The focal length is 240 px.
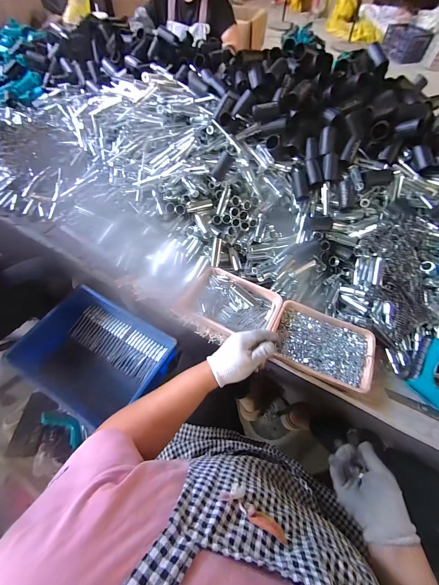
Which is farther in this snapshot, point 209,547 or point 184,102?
point 184,102

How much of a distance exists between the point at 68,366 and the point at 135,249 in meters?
0.490

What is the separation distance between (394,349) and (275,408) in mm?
592

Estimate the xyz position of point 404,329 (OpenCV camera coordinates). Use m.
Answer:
(0.399, 0.081, 0.523)

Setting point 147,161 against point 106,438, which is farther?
point 147,161

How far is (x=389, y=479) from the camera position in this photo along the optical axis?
1.230 feet

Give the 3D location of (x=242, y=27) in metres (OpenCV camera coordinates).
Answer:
(0.165, -1.888, 1.719)

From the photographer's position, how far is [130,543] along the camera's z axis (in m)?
0.174

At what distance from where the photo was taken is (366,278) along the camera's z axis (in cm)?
55.2

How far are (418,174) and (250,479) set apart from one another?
2.276 feet

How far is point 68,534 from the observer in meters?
0.169

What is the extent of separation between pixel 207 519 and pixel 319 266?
20.27 inches

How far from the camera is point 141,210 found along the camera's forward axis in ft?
2.050

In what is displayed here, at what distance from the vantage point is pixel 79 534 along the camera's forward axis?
16.9cm

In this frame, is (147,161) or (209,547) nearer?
(209,547)

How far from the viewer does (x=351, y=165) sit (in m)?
0.591

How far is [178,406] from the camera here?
37.8 centimetres

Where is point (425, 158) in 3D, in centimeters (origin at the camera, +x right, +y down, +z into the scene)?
(46.8, -30.4, 55.0)

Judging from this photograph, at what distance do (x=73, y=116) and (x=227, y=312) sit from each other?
82.3cm

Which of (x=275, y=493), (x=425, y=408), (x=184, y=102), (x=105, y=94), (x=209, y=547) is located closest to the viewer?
(x=209, y=547)

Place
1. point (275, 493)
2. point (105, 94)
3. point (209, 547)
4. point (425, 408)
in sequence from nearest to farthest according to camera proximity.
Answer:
1. point (209, 547)
2. point (275, 493)
3. point (425, 408)
4. point (105, 94)

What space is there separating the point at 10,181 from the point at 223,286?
2.566 ft

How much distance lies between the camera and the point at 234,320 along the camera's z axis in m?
0.550
